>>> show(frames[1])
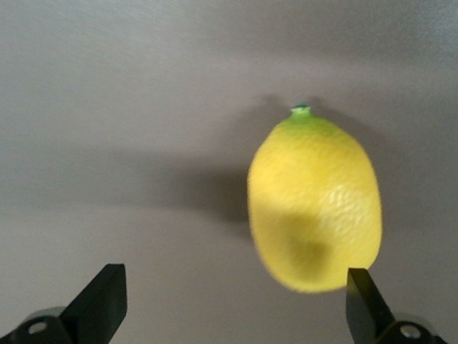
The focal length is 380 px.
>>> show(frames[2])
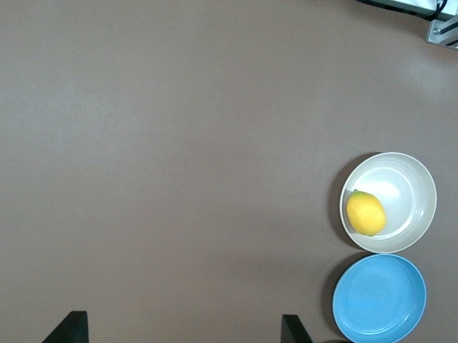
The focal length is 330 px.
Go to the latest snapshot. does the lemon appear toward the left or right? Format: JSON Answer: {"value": "right"}
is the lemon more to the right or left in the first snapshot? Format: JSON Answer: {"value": "right"}
